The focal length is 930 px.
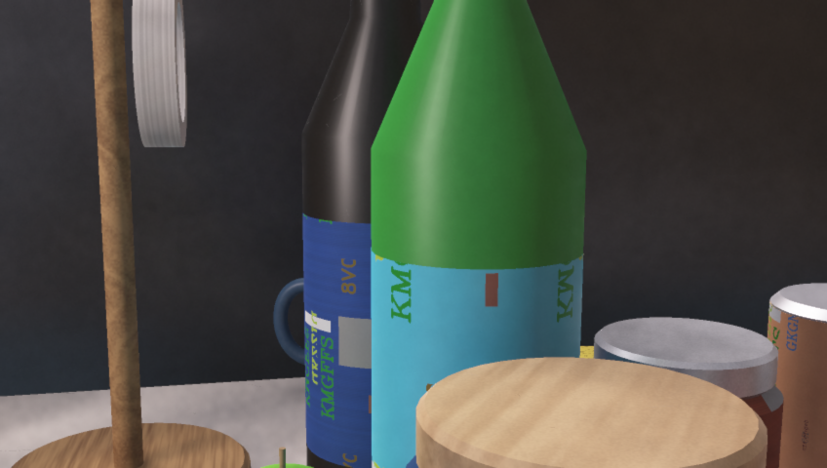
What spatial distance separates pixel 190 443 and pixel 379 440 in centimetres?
21.3

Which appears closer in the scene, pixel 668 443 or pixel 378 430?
pixel 668 443

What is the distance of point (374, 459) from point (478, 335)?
0.071 meters

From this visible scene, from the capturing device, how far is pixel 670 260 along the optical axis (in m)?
0.855

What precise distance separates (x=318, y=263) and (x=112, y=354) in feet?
0.427

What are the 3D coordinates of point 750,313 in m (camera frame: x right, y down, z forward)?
(0.318, 0.075, 0.882)

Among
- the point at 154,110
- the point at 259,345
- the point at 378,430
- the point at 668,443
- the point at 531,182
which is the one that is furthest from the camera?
the point at 259,345

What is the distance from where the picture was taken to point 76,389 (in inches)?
29.90

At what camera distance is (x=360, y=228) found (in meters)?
0.396

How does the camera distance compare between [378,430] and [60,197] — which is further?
[60,197]

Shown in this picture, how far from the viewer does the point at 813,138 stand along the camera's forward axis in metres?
0.867

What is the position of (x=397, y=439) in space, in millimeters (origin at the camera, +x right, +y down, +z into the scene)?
(-6, 71, 322)

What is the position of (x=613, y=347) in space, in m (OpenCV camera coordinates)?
(0.076, 0.043, 0.356)

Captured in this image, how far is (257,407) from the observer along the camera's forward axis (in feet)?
1.993

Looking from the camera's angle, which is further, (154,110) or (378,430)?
(154,110)

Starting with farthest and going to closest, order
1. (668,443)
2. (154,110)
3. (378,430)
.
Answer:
(154,110), (378,430), (668,443)

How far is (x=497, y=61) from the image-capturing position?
11.91 inches

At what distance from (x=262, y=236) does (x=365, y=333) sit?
385mm

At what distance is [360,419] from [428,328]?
118 mm

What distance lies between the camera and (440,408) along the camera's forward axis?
22.0cm

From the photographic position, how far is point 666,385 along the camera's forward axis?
23.7 centimetres

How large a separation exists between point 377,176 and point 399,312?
0.153 ft

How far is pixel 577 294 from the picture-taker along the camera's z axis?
1.061ft
